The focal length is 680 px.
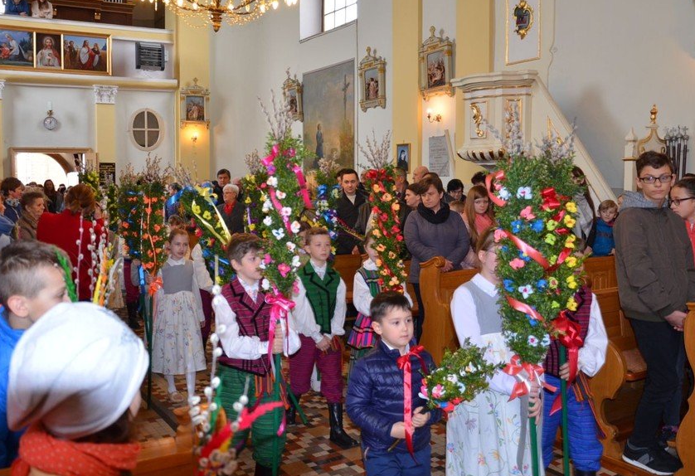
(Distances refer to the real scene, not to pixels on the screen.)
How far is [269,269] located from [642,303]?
88.8 inches

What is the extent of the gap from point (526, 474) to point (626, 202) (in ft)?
5.99

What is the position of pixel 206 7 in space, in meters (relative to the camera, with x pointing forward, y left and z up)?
(10.81, 2.24, 3.68)

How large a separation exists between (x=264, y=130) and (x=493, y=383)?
16220 millimetres

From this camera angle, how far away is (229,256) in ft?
12.5

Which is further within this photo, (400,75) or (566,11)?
(400,75)

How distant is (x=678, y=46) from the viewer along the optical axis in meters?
8.71

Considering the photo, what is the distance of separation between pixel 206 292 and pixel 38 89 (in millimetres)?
13809

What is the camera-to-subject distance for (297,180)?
367 centimetres

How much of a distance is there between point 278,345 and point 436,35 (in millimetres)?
10448

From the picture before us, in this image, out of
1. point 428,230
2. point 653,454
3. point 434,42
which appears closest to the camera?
point 653,454

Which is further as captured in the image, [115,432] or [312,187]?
[312,187]

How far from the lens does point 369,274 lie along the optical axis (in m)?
5.26

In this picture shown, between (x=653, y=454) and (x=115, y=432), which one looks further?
(x=653, y=454)

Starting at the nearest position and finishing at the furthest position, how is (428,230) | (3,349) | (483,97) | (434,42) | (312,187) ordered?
(3,349)
(428,230)
(312,187)
(483,97)
(434,42)

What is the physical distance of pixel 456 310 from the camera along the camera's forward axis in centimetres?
334

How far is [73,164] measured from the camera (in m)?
20.2

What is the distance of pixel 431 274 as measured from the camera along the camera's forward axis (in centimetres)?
574

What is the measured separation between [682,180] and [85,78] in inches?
671

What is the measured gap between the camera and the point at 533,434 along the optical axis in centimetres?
305

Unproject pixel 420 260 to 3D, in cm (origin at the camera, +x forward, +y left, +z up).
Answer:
(650, -70, -22)

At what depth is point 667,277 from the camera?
4051 millimetres

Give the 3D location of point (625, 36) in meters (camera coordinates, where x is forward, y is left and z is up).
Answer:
(9.43, -3.85, 2.79)
